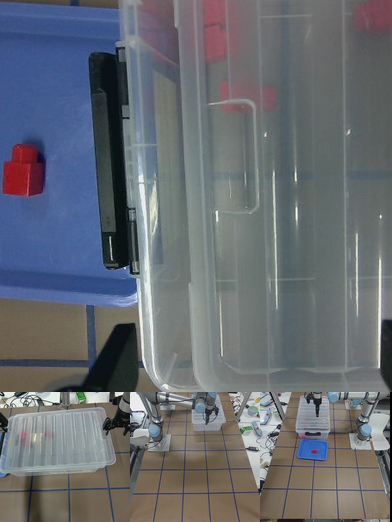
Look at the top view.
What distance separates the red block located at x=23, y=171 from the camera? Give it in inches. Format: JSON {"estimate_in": 17.8}
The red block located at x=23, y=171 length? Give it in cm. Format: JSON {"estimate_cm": 5.9}
